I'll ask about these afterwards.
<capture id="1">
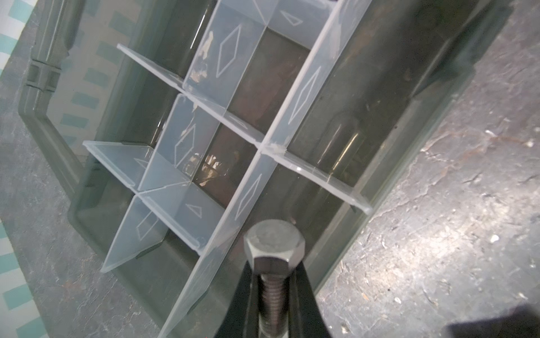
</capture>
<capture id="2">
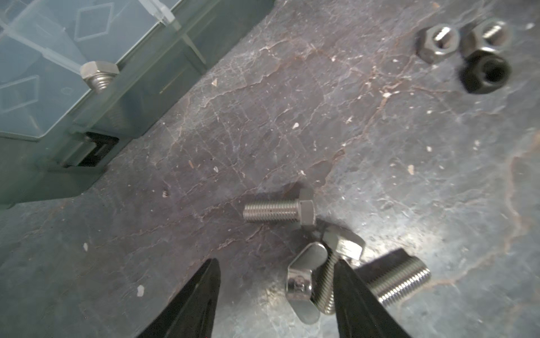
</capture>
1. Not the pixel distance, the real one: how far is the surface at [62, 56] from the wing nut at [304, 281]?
8.7 inches
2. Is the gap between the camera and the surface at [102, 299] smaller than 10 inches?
yes
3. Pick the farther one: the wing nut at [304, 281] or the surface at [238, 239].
the surface at [238, 239]
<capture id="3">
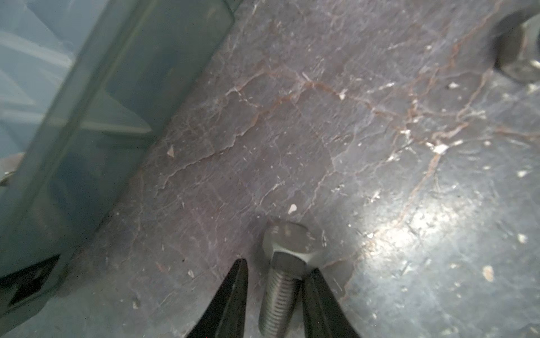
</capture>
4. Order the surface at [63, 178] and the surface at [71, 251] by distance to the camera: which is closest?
the surface at [63, 178]
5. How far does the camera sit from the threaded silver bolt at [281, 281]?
3.2 inches
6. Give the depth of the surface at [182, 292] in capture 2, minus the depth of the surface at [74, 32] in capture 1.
-6.0 inches
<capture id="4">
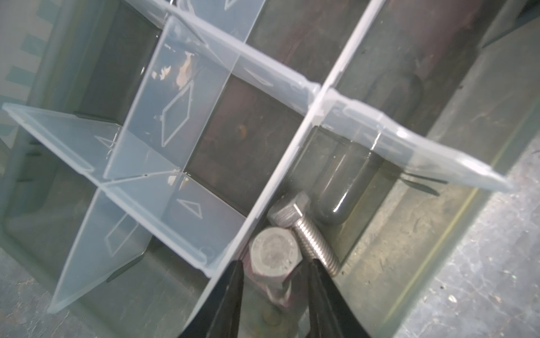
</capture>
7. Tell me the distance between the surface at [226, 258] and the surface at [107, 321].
6.8 inches
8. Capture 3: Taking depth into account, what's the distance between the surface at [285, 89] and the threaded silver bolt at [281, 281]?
3.3 inches
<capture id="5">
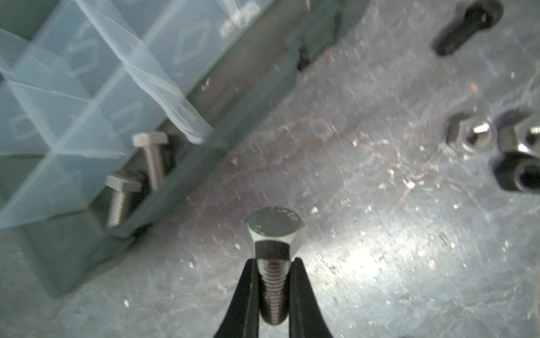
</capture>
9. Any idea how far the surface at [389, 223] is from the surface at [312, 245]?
2.3 inches
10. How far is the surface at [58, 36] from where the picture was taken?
5.1 inches
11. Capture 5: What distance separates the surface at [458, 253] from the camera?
5.2 inches
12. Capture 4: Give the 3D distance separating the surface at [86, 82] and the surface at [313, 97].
5.3 inches
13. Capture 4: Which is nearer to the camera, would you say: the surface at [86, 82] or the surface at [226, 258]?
the surface at [226, 258]
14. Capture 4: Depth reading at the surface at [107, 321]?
6.3 inches
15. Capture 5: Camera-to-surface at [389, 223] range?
5.5 inches
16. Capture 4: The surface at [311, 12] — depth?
4.6 inches
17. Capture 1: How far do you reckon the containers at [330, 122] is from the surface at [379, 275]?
4.4 inches
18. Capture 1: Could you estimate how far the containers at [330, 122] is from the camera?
5.6 inches
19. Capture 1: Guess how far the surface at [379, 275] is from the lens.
5.5 inches
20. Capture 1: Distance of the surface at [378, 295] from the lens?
5.5 inches
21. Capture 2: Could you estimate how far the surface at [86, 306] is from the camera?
6.0 inches
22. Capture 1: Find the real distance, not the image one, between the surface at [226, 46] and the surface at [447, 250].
7.7 inches
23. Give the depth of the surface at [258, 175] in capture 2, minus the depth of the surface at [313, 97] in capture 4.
3.1 inches
